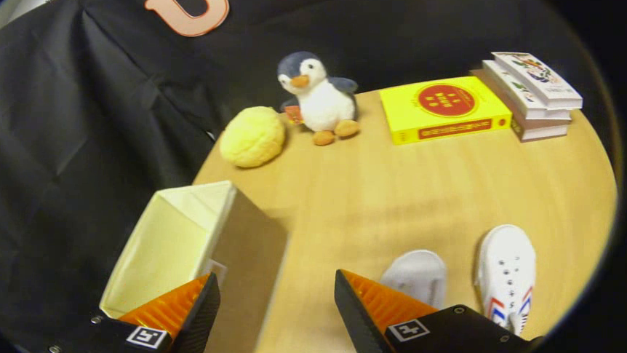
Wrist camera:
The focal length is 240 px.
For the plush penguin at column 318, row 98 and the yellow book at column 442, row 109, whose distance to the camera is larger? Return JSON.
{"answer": "plush penguin"}
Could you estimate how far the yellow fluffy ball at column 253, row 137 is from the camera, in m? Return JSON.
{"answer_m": 0.517}
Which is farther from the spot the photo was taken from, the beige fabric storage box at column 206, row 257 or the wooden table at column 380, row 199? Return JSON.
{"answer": "wooden table"}
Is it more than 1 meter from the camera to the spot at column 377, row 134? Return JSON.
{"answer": false}
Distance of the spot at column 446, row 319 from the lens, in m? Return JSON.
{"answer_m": 0.071}
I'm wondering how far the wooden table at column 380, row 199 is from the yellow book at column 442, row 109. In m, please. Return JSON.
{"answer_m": 0.250}
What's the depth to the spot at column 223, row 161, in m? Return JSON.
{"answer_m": 0.652}
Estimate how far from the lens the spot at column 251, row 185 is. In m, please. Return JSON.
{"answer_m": 0.538}
